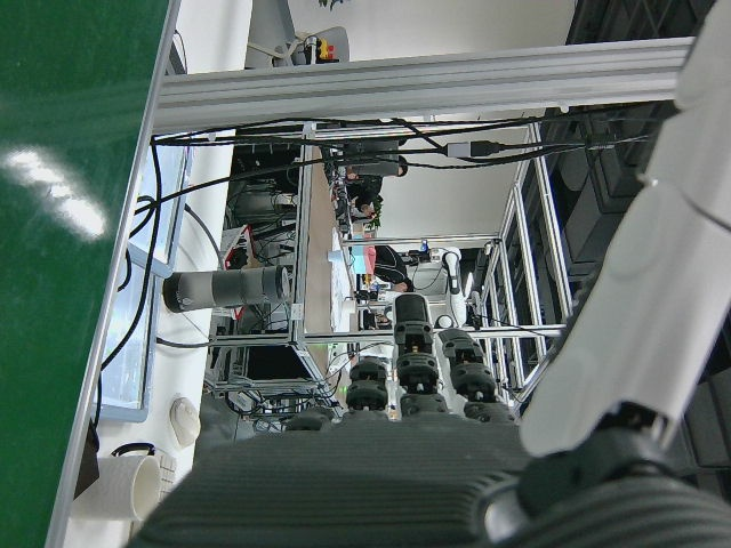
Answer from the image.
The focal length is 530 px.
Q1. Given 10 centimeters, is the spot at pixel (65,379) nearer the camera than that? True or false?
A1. False.

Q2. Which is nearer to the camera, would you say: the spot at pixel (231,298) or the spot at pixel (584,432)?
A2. The spot at pixel (584,432).

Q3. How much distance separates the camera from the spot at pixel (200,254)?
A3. 116.6 centimeters.

